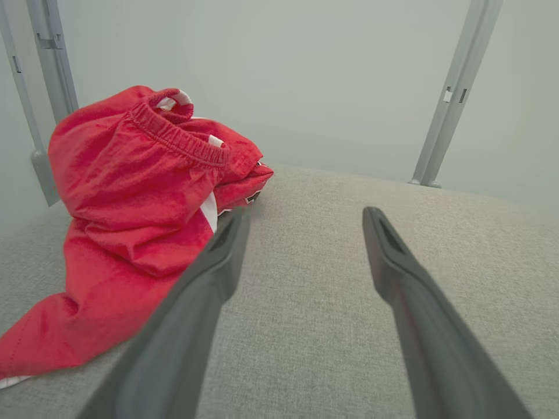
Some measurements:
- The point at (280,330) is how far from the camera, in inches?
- It's roughly 8.1in from the lens.
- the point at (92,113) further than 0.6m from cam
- no
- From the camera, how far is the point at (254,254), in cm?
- That's 26.9cm.
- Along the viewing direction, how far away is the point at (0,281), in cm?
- About 22.7cm from the camera.
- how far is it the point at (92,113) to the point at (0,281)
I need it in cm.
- Somewhere around 15.2cm.
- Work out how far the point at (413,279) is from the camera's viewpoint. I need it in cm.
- Maybe 7.6cm.
